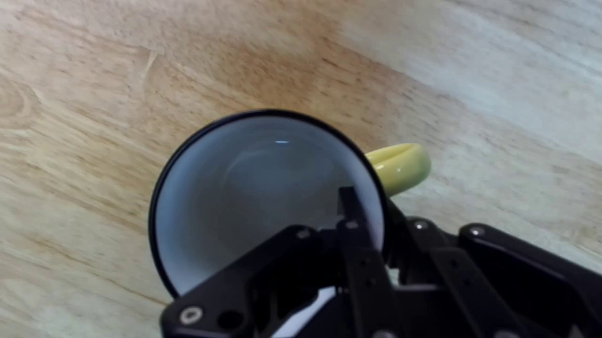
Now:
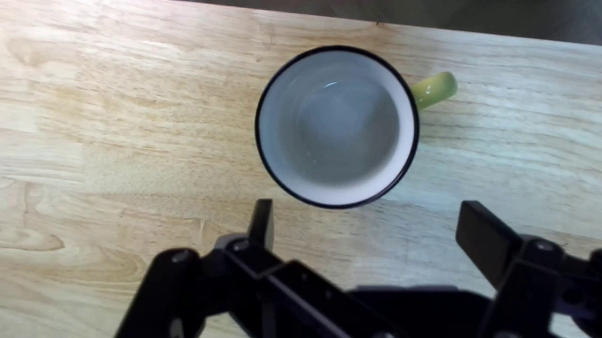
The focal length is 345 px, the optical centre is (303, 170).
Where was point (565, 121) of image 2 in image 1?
out of view
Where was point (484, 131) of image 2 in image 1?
[557, 23]
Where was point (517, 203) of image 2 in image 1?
[571, 122]
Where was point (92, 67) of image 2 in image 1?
out of view
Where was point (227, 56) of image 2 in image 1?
out of view
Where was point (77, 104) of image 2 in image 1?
out of view
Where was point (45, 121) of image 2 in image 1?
out of view
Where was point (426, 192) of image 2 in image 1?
[471, 85]
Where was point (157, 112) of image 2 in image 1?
out of view
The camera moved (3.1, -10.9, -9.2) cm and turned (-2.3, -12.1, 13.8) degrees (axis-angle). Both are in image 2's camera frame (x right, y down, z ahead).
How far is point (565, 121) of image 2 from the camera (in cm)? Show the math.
Match in image 1: out of view, so can't triangulate
Depth ≈ 25.5 cm
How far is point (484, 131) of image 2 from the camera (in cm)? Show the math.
Match in image 1: (557, 23)
Lens distortion: small
Without the rotation = (557, 23) rotated by (2.3, 12.1, -13.8) degrees = (641, -105)
Disparity in y = -105 − 131 = -236 px
Pixels from centre = -105 − 170 = -275 px
Depth = (focal length × move down − pixels from centre × move ahead) ÷ disparity = (345 × (-10.9) − (-275) × (-9.2)) ÷ (-236) = (-3760.5 − 2530) ÷ (-236) = -6290.5 ÷ (-236) = 26.7 cm
